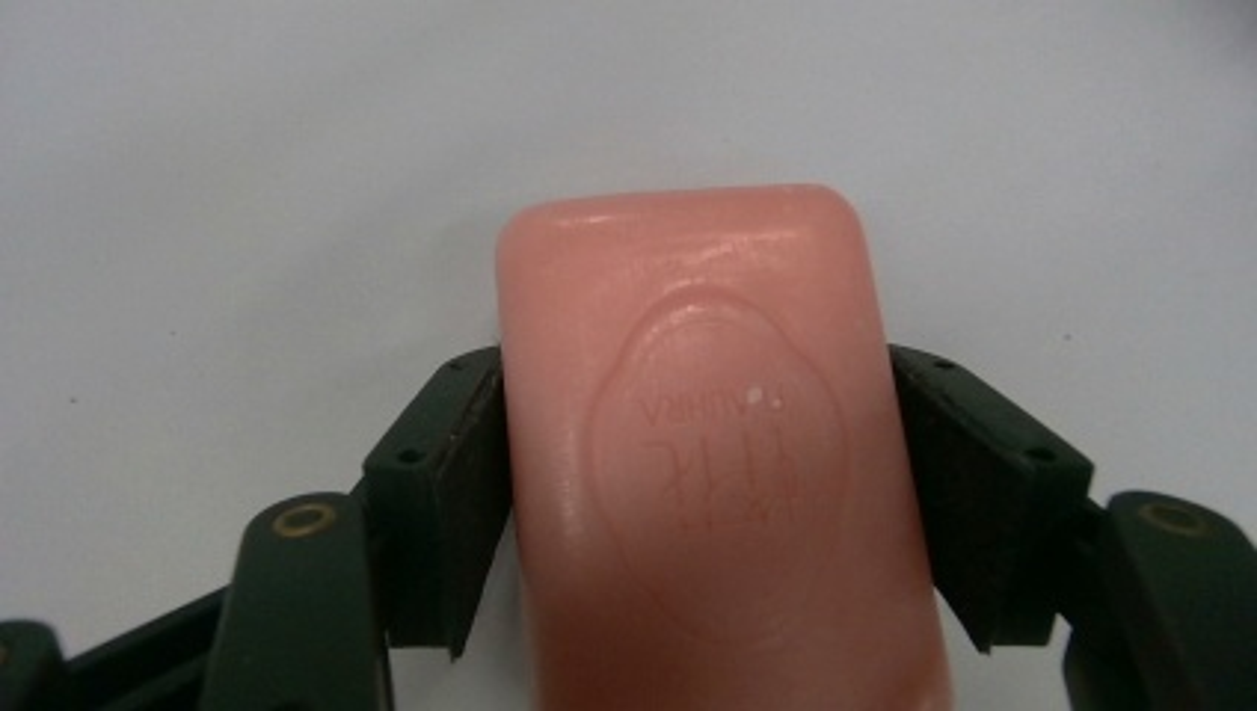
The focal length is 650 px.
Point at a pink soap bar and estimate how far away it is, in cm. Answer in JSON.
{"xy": [730, 593], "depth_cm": 7.5}
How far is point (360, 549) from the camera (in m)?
0.061
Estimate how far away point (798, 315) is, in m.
0.081
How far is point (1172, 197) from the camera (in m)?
0.126
